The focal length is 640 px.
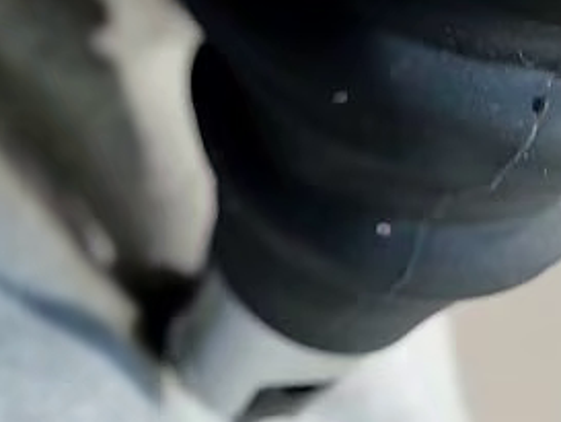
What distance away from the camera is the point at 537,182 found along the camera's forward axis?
0.074 m

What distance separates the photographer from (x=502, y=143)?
7.3cm

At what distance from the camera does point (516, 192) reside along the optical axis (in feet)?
0.242

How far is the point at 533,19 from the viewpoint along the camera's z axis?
0.072m

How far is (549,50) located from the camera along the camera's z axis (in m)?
0.074

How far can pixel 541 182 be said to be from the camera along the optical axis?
74mm

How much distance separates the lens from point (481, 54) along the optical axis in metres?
0.073

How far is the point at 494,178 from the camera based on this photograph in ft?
0.238
